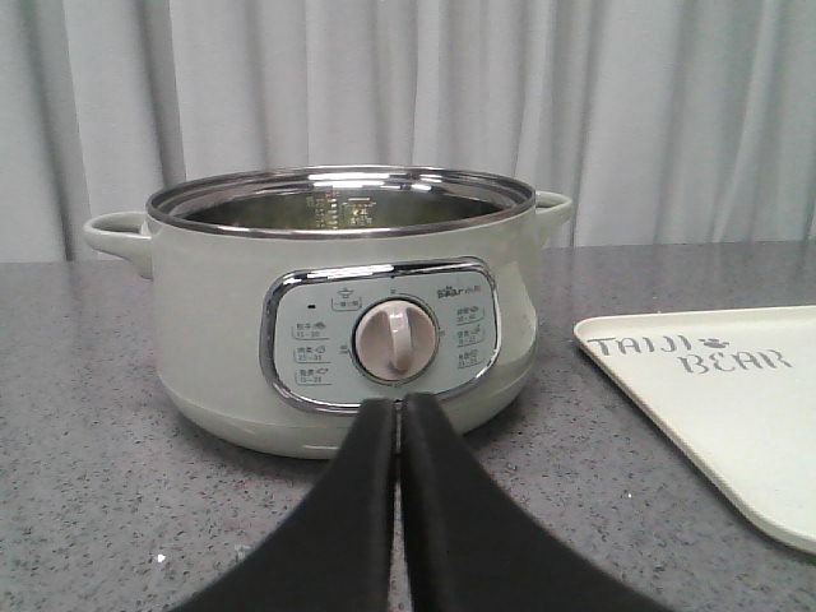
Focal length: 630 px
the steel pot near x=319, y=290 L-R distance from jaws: Left 0.031 metres
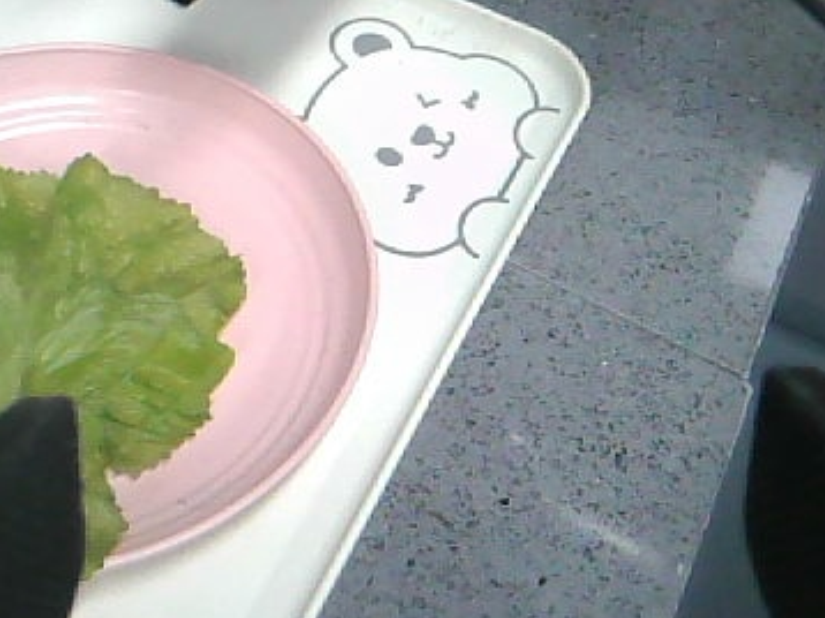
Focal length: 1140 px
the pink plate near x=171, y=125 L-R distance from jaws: Left 0.086 metres
